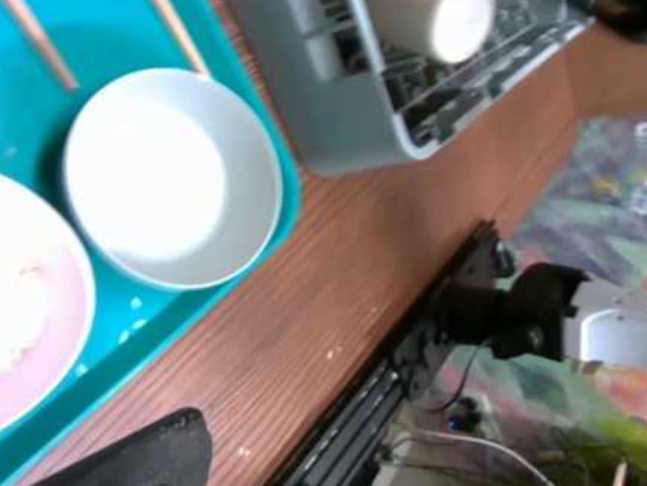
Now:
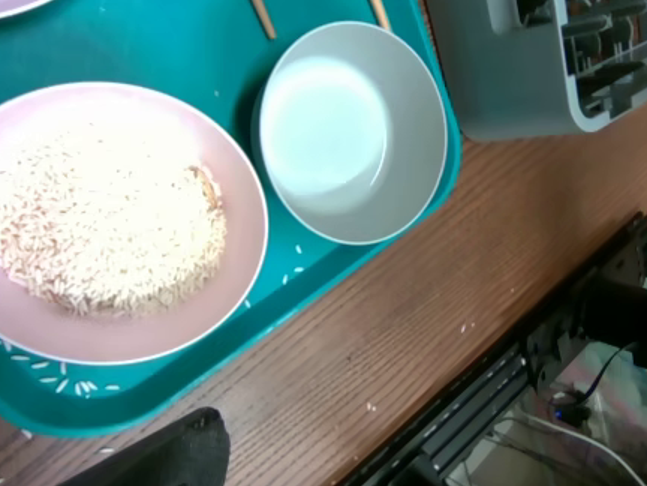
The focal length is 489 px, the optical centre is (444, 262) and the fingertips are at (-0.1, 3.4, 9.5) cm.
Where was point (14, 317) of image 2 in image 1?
out of view
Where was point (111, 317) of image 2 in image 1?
out of view
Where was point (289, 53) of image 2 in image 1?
[93, 103]
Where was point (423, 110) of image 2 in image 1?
[253, 152]
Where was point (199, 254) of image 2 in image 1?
[14, 325]
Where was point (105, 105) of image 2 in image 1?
out of view
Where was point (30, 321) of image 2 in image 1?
out of view
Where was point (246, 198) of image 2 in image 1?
[62, 258]
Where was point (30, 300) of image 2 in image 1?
out of view
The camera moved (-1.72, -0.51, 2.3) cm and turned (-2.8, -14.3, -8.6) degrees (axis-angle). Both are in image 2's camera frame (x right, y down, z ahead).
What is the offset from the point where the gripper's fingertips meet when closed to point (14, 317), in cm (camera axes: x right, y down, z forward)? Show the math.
In image 1: out of view, so can't triangulate
Depth ≈ 19.8 cm
Right of the camera ≈ -17.7 cm
Down from the camera ≈ 2.3 cm
Offset = (right, down, depth) - fingertips = (-17.7, 2.3, 19.8) - (-0.1, 3.4, 9.5) = (-17.6, -1.1, 10.3) cm
Would the fingertips close on that exact spot? no
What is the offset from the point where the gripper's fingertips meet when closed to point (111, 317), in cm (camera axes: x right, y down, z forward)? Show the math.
In image 1: out of view, so can't triangulate
Depth ≈ 23.7 cm
Right of the camera ≈ -16.3 cm
Down from the camera ≈ 2.7 cm
Offset = (right, down, depth) - fingertips = (-16.3, 2.7, 23.7) - (-0.1, 3.4, 9.5) = (-16.2, -0.7, 14.2) cm
Would the fingertips close on that exact spot? no
